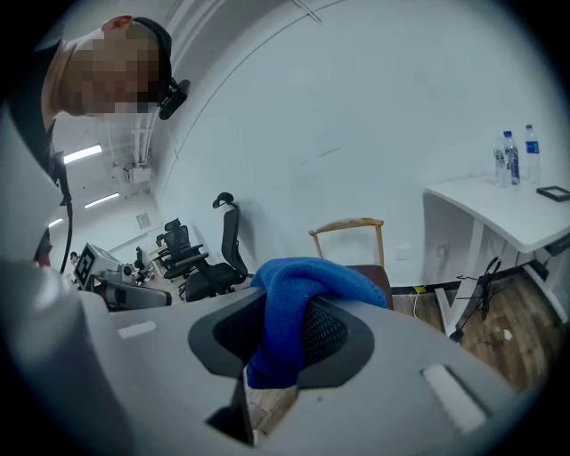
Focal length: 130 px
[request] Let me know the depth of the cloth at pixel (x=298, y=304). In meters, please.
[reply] 0.083 m
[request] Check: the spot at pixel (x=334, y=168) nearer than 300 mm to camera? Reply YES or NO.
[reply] NO
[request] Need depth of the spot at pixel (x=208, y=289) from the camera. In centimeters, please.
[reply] 91.8 cm
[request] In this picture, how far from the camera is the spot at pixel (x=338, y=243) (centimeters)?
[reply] 89.8 cm
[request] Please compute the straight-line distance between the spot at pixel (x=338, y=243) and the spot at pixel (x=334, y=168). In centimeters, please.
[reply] 49.7 cm
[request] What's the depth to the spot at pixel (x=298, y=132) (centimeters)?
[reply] 75.1 cm
